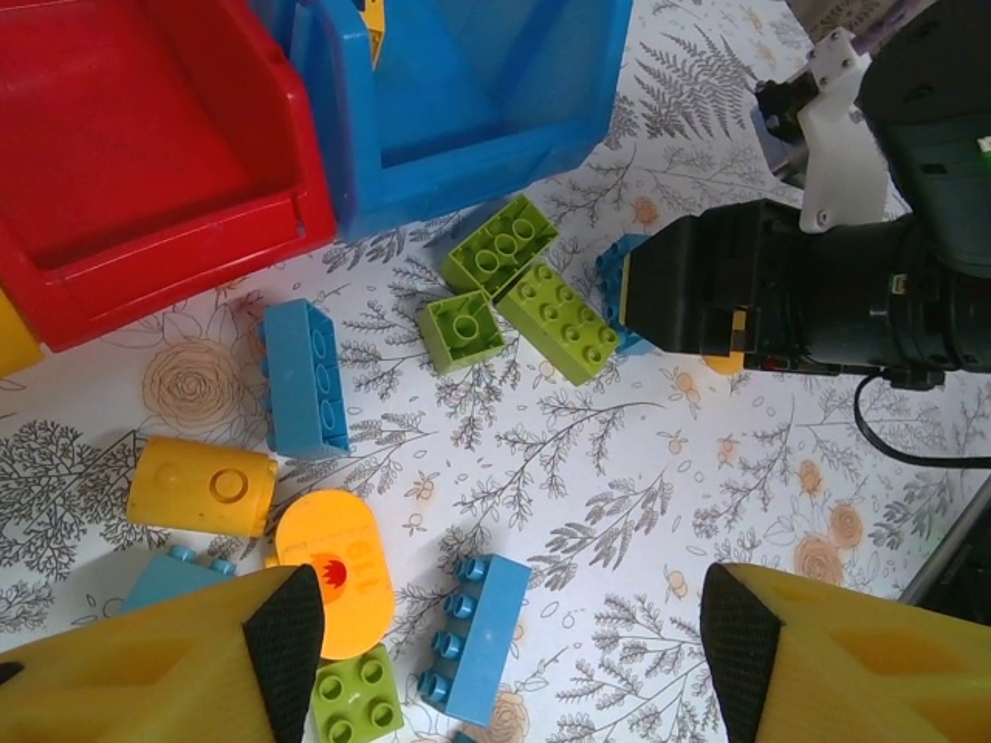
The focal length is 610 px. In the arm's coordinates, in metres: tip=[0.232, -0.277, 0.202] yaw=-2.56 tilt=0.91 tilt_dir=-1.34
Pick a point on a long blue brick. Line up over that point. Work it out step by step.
Long blue brick: pixel (459, 684)
Spot straight below the gripper: (344, 606)
Offset right in the image: about 0.046 m
Offset up in the image: about -0.028 m
Image right, in the arm's axes = (cos(yaw), sin(yaw)) = (cos(-2.56), sin(-2.56)) = (-0.836, -0.549)
Image up, in the arm's axes = (-sin(yaw), cos(yaw)) = (0.549, -0.836)
Move = offset right * image right + offset up * image up = 0.046 * (-0.836, -0.549) + (-0.028) * (0.549, -0.836) = (-0.054, -0.002) m
Goal = tip + move = (0.232, -0.277) + (-0.054, -0.002) = (0.178, -0.279) m
Distance to move = sqrt((-0.054)^2 + (-0.002)^2) = 0.054 m
Lined up already (within 0.02 m)? 0.054 >= 0.02, so no
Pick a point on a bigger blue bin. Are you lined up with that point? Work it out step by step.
Bigger blue bin: pixel (486, 96)
Spot straight below the gripper: (344, 606)
Offset right in the image: about 0.064 m
Offset up in the image: about 0.293 m
Image right, in the arm's axes = (cos(yaw), sin(yaw)) = (cos(-2.56), sin(-2.56)) = (-0.836, -0.549)
Image up, in the arm's axes = (-sin(yaw), cos(yaw)) = (0.549, -0.836)
Move = offset right * image right + offset up * image up = 0.064 * (-0.836, -0.549) + 0.293 * (0.549, -0.836) = (0.107, -0.280) m
Goal = tip + move = (0.232, -0.277) + (0.107, -0.280) = (0.339, -0.557) m
Distance to move = sqrt(0.107^2 + (-0.280)^2) = 0.300 m
Lined up (within 0.02 m)? 0.300 >= 0.02, so no
